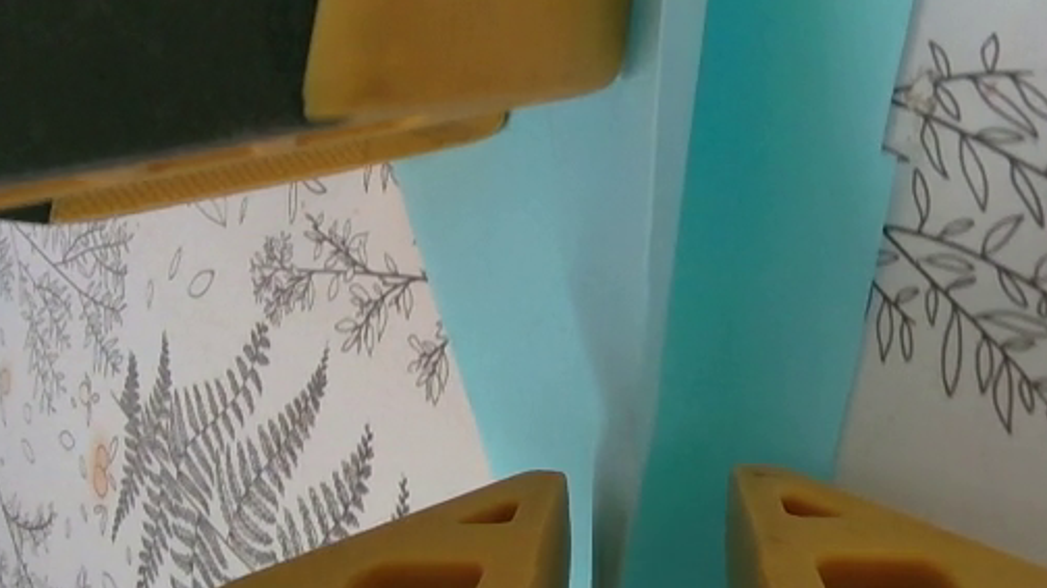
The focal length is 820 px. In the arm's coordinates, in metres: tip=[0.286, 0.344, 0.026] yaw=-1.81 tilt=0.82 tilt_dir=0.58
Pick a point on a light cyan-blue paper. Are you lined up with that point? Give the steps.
Light cyan-blue paper: at (547, 223)
Going straight down, the gripper lands at: (695, 493)
Offset right in the image: about -0.025 m
Offset up in the image: about 0.034 m
Image right, in the arm's axes = (cos(yaw), sin(yaw)) = (cos(-1.81), sin(-1.81)) = (-0.237, -0.972)
Image up, in the arm's axes = (-sin(yaw), cos(yaw)) = (0.972, -0.237)
Move = offset right * image right + offset up * image up = -0.025 * (-0.237, -0.972) + 0.034 * (0.972, -0.237) = (0.039, 0.016) m
Goal = tip + move = (0.286, 0.344) + (0.039, 0.016) = (0.325, 0.360) m
Distance to move = sqrt(0.039^2 + 0.016^2) = 0.042 m
Lined up (within 0.02 m)? 0.042 >= 0.02, so no
